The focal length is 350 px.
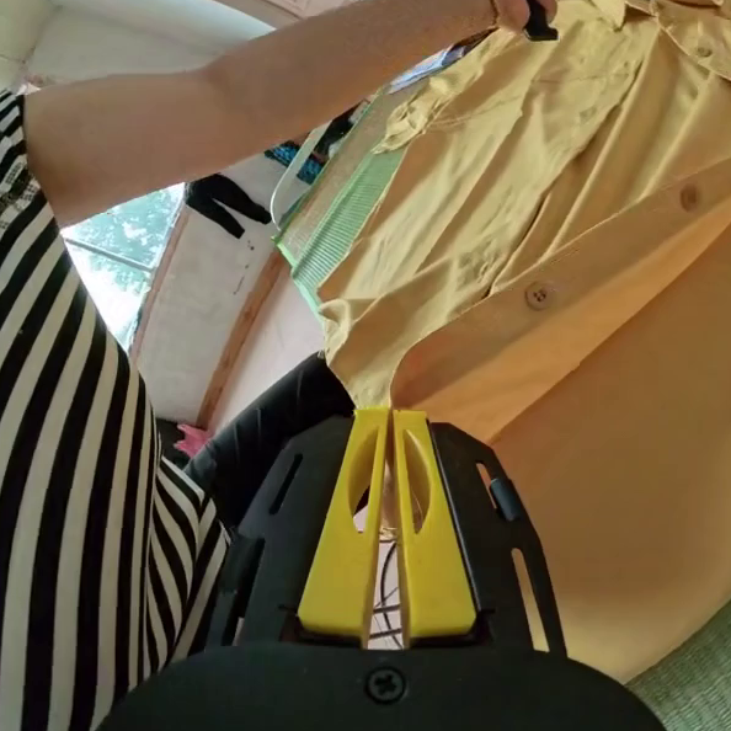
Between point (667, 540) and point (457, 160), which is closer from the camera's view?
point (667, 540)

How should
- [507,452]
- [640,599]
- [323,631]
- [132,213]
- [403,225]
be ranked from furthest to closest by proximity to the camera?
[132,213] > [403,225] > [507,452] > [640,599] > [323,631]

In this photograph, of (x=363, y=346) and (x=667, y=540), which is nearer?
(x=667, y=540)

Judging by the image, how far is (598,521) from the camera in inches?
6.52

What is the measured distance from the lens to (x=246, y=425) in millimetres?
466

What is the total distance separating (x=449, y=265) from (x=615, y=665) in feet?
1.21

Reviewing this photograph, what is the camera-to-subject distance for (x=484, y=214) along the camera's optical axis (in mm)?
355

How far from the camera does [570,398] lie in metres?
0.21

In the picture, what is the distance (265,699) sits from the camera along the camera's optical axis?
35 millimetres

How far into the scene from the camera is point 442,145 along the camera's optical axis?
18.79 inches

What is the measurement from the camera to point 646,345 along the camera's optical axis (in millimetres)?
180

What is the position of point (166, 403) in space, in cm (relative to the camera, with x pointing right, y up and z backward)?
(-207.5, -33.3, -327.9)

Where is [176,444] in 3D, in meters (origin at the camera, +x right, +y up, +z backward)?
(-1.816, -0.702, -2.981)

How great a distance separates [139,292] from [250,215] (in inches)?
51.00

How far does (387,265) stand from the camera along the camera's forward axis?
47.8 centimetres

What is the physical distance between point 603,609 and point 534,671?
0.576 feet

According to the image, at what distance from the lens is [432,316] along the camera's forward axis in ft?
1.15

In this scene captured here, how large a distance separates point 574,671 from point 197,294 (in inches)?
134.49

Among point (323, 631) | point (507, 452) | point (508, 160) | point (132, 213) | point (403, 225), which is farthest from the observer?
point (132, 213)

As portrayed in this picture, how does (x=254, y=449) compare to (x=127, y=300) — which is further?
(x=127, y=300)

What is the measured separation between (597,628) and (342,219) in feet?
2.44

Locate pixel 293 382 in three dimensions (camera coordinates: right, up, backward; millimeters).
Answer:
(-103, -22, -488)

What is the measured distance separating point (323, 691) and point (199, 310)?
3430 millimetres
